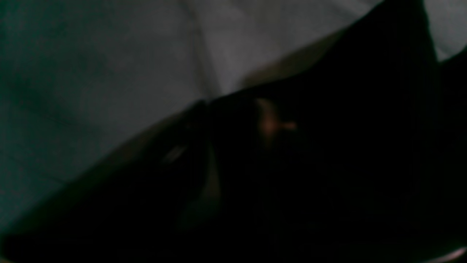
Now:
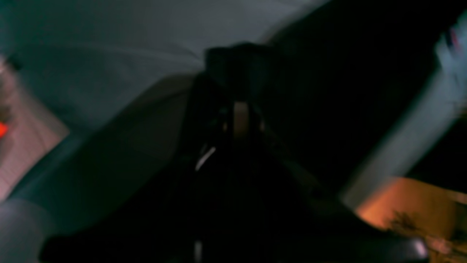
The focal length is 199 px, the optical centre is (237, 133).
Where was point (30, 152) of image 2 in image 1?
out of view
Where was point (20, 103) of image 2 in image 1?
out of view
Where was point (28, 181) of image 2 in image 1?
out of view
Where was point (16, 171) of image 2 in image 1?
out of view
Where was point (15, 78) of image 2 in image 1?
out of view
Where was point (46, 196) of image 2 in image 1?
out of view
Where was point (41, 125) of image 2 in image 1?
out of view
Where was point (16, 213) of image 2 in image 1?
out of view
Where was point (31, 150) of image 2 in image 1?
out of view
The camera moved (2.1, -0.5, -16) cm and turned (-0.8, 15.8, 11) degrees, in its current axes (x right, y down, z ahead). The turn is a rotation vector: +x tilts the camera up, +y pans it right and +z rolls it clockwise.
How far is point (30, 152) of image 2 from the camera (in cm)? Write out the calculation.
Same point in image 1: out of view, so can't triangulate
Depth ≈ 19.8 cm
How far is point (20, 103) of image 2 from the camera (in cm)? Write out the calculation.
Same point in image 1: out of view, so can't triangulate
Depth ≈ 19.1 cm
